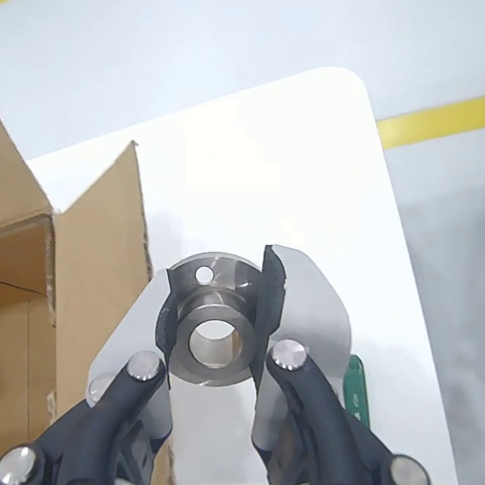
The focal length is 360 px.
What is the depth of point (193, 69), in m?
1.273
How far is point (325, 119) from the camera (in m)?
0.406
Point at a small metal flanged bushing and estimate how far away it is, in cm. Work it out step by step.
Location: (215, 287)
Endpoints: (215, 252), (215, 385)
Apparent span = 385 - 252 = 133 px
Physical span ≈ 5.1 cm
Distance from the camera = focal length · physical span / apparent span = 360 · 5.1 / 133 = 13.8 cm
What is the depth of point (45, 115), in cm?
146.9
